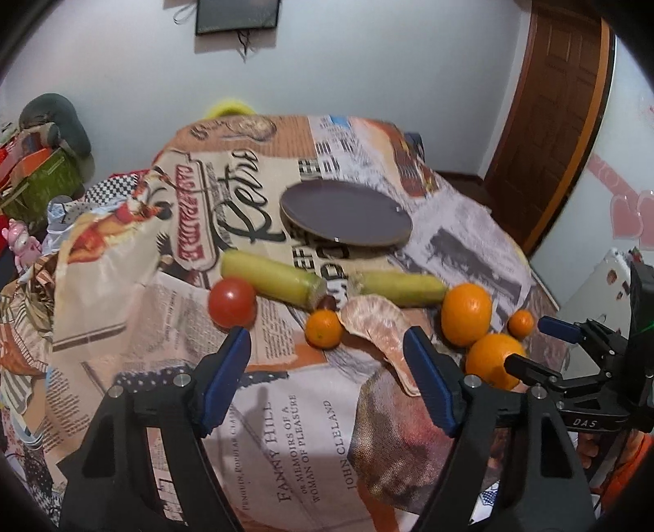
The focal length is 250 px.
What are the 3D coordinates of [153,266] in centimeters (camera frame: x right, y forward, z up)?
(-21.1, 25.2, -0.3)

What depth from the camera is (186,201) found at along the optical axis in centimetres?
34.0

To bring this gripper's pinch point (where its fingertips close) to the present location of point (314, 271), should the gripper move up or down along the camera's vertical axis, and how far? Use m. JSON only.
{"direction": "up", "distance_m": 0.027}

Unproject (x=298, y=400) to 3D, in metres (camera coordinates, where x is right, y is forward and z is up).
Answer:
(-0.022, 0.171, -0.104)

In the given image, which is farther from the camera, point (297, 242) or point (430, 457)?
point (297, 242)

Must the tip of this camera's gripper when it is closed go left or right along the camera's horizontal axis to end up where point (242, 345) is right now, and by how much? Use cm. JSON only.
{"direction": "left", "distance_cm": 3.7}

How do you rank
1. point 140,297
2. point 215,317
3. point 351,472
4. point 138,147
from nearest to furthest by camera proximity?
point 351,472, point 215,317, point 140,297, point 138,147

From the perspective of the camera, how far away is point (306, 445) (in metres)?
0.14

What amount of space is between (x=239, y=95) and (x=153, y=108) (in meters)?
0.47

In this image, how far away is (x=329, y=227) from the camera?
328 mm

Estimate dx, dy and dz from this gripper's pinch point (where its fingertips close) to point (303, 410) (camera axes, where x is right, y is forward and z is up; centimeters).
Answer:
(-1.8, 3.4, -7.5)

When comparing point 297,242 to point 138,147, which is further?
point 138,147

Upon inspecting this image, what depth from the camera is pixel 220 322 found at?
0.20 m

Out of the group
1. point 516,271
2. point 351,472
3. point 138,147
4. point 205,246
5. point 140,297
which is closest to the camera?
point 351,472

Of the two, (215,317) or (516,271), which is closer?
(215,317)

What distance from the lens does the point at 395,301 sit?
0.25 meters

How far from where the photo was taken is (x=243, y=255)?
0.25 m

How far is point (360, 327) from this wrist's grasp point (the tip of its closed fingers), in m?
0.08

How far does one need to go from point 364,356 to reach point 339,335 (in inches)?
1.28

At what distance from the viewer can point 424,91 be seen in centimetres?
126.6

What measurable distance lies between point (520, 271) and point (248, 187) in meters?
0.48

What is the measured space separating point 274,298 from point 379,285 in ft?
0.35

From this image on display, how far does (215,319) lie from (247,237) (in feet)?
0.43

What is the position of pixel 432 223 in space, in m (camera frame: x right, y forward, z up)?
(0.171, 0.381, 0.066)

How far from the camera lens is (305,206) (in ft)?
1.16

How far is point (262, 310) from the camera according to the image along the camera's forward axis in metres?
0.24

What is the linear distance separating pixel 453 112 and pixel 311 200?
174.3cm
